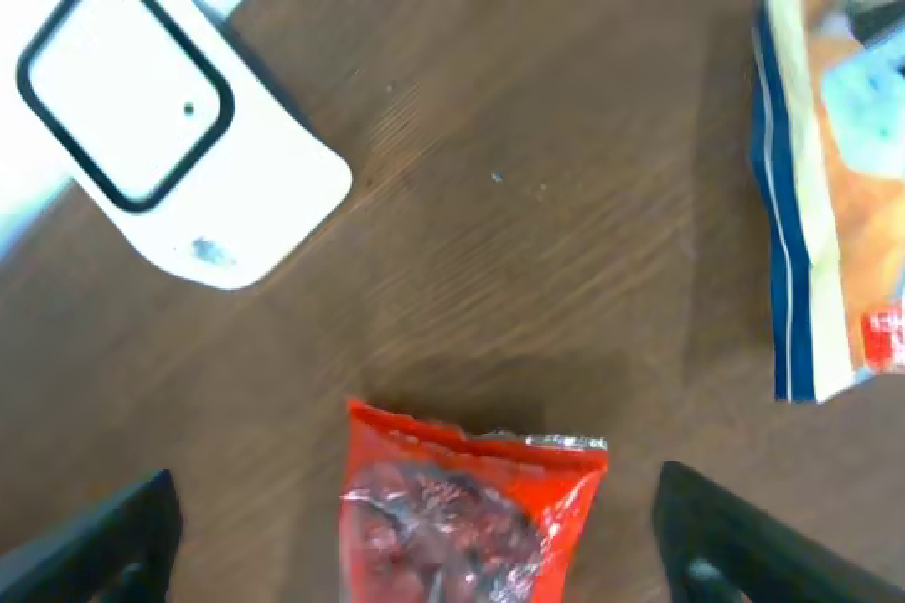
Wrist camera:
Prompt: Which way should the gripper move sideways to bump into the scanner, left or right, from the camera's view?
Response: Left.

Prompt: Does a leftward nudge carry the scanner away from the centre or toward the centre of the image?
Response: Away from the centre.

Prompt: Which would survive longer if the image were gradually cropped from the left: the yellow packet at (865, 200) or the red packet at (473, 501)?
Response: The yellow packet.

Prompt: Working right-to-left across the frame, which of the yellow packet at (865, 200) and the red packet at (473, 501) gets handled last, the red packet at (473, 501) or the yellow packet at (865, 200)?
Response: The red packet.

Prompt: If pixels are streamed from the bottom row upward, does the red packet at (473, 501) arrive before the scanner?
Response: Yes.

